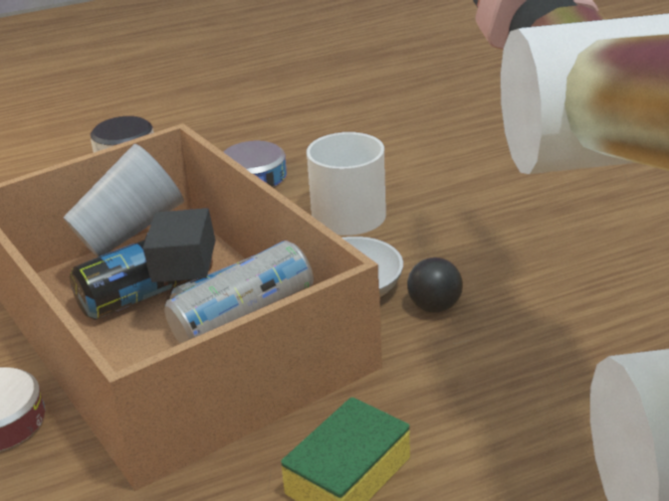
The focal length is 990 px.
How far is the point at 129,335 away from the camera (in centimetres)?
100.5

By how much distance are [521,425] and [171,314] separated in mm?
325

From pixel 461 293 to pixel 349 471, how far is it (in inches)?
11.11

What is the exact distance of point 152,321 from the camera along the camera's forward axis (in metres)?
1.023

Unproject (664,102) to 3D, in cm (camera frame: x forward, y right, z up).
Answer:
(51.1, 17.0, 7.6)

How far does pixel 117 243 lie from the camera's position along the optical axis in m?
1.039

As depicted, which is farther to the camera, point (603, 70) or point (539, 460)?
point (539, 460)

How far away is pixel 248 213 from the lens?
1060mm

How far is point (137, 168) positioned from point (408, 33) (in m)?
0.786

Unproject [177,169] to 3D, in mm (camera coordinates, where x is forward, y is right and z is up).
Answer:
(1161, -185, 96)

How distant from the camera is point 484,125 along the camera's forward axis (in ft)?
4.493

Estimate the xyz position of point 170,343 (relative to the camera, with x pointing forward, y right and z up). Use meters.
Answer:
(0.991, -0.165, -0.094)

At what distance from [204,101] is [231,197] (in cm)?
44.6

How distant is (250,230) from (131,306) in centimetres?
15.1

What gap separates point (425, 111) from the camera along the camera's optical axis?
1.417 m

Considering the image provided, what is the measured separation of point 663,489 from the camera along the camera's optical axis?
52.6 cm

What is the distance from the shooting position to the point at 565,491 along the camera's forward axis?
0.804 m

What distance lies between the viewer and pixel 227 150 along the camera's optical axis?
50.06 inches

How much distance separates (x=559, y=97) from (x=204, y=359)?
35.2 cm
